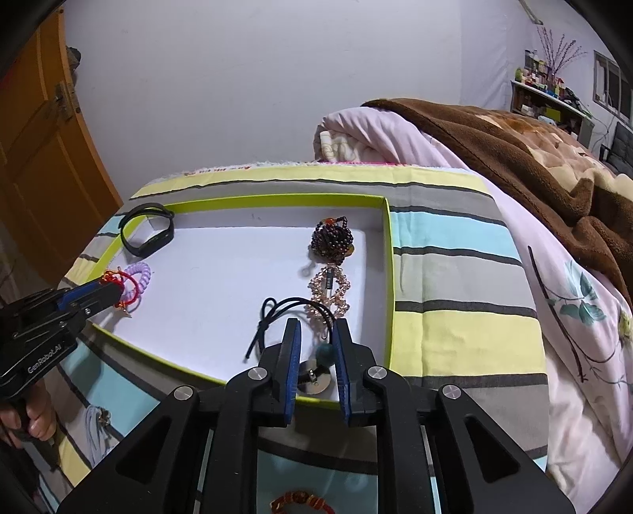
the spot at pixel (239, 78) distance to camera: 83.6 cm.
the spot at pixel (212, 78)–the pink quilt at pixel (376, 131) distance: 91.2 cm.
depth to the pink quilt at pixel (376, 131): 41.7 cm.
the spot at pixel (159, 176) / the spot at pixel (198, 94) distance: 48.1 cm.
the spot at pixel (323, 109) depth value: 106.0 cm.
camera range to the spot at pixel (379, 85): 101.6 cm.
